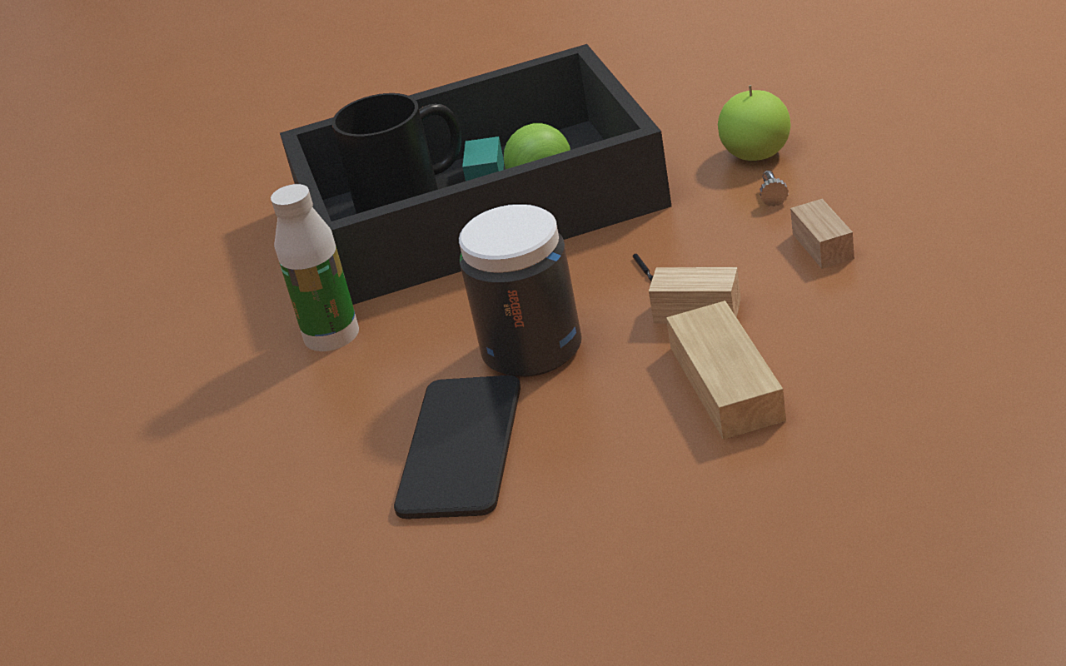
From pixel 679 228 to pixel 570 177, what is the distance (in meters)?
0.102

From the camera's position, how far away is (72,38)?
1.937 meters

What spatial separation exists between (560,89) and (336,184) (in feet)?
0.749

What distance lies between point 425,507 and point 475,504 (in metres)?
0.036

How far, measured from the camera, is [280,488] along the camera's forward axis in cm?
116.6

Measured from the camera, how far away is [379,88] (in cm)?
168.0

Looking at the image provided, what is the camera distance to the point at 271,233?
1471 millimetres

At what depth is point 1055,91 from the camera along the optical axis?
144.0 cm

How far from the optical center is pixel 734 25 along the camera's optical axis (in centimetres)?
166.0

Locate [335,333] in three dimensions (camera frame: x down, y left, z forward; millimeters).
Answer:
(0, 160, 1291)

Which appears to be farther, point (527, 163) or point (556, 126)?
point (556, 126)

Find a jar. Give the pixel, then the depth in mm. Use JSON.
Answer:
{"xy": [520, 290], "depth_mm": 1172}

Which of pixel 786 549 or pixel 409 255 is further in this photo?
pixel 409 255

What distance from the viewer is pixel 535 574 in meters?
1.047

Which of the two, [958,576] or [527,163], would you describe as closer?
[958,576]

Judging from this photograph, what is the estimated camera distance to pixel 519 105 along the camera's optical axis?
1.507m

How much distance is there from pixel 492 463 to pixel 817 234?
1.099 feet

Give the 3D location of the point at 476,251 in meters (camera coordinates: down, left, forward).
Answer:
(-0.059, 0.041, 1.170)

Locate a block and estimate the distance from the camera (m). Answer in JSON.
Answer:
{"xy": [822, 233], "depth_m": 1.270}
